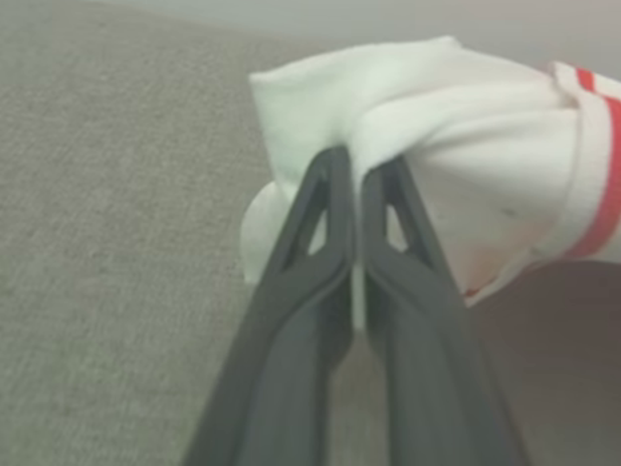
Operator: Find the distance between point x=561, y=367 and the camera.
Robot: Roughly 22.0 cm from the viewpoint.
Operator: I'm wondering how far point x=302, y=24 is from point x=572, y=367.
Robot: I get 37.8 cm.
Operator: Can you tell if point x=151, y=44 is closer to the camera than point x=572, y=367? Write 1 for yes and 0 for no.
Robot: 0
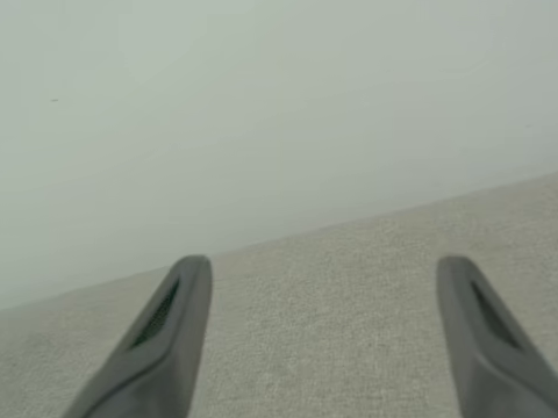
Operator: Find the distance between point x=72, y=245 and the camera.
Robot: Roughly 74.8 cm from the viewpoint.
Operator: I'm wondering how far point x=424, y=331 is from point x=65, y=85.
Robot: I get 50.6 cm.
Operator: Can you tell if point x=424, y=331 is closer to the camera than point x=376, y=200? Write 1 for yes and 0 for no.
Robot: 1
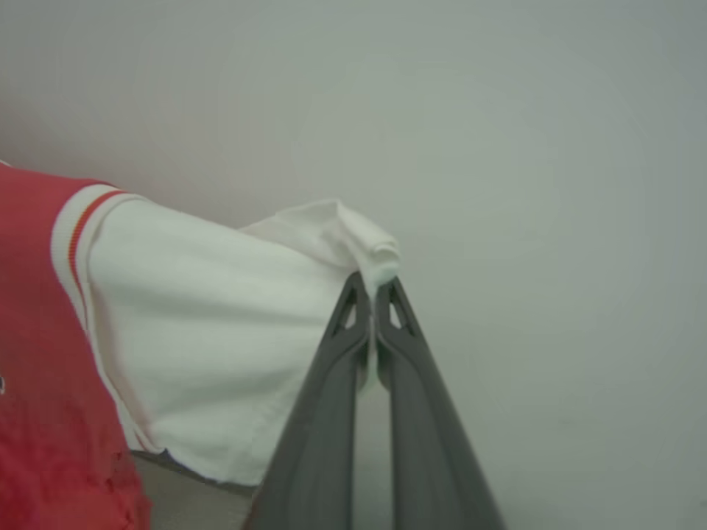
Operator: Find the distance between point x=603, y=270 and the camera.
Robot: Roughly 25.4 cm from the viewpoint.
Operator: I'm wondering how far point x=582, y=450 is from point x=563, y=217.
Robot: I get 26.0 cm.
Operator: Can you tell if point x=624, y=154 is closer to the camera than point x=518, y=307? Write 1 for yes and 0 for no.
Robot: 1
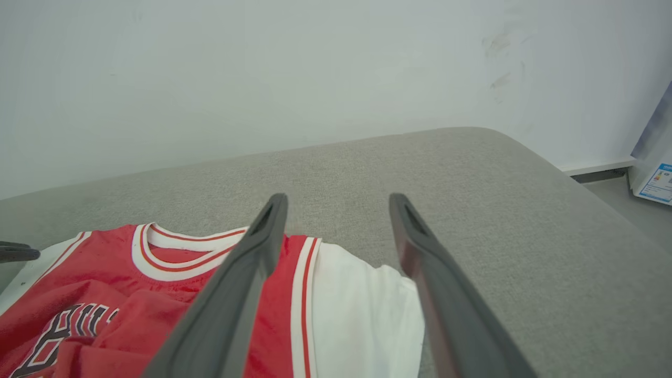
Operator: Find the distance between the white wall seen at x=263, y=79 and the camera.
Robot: Roughly 54.7 cm from the viewpoint.
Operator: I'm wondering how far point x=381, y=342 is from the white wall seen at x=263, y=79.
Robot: I get 53.3 cm.
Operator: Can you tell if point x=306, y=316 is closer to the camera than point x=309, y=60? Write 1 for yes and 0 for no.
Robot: 1
